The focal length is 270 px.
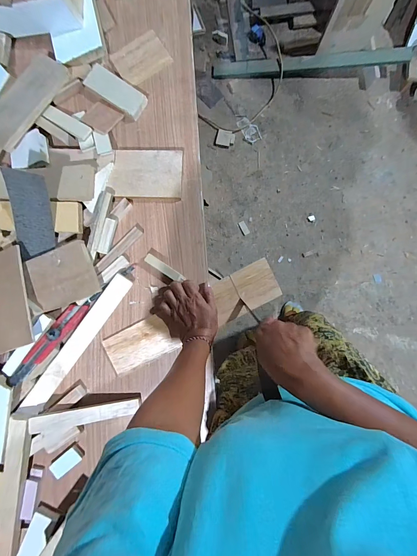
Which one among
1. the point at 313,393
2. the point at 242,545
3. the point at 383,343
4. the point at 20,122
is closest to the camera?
the point at 242,545

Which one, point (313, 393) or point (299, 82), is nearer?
point (313, 393)

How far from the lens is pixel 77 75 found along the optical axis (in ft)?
1.70

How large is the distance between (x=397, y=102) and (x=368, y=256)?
73.5 cm

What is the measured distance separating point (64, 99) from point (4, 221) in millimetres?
257

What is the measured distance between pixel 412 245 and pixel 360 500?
1.37 m

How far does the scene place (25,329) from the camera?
462 millimetres

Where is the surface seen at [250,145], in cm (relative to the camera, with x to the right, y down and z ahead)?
(19.4, -61.6, 128.0)

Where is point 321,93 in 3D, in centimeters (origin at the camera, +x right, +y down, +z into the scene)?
(52.0, -85.2, 127.0)

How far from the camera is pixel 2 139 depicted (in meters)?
0.47

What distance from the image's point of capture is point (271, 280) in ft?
1.61

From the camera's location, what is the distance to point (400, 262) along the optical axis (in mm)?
1229

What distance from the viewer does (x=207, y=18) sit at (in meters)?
1.29

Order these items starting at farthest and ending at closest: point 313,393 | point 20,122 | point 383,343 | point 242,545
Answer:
point 383,343
point 20,122
point 313,393
point 242,545

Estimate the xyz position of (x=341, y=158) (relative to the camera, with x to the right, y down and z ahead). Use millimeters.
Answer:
(610, -547, 1261)

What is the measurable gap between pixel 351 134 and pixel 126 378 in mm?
1397

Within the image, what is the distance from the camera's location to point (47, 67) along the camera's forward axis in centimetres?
51.1

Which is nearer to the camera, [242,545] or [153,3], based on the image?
[242,545]

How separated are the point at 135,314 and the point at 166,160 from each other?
28.8cm

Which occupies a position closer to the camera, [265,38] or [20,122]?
[20,122]

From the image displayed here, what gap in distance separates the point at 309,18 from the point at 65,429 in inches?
70.59

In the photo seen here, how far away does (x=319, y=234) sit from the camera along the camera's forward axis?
125.8 cm

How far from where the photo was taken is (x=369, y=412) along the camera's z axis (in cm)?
27.5
